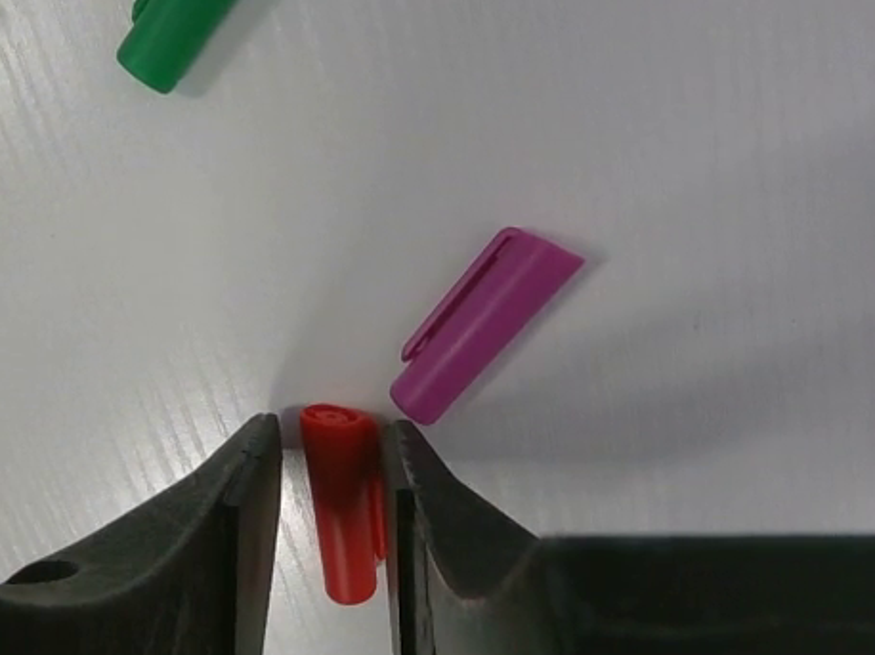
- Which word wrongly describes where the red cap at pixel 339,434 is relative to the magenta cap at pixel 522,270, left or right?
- right
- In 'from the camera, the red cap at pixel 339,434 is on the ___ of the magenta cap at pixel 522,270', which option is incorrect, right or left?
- right
